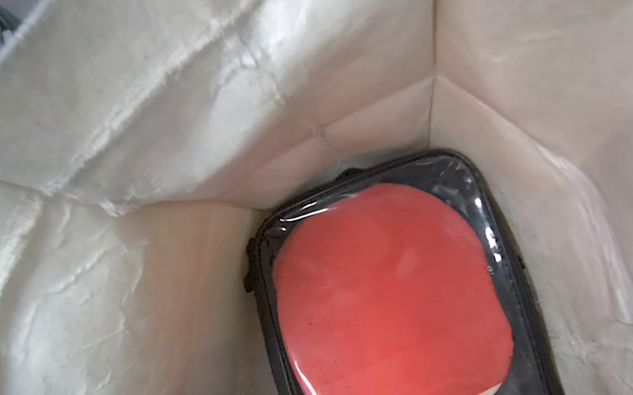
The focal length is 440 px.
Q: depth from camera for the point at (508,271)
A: 294 mm
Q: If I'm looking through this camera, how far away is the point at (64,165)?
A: 133 mm
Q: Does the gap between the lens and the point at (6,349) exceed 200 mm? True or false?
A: false
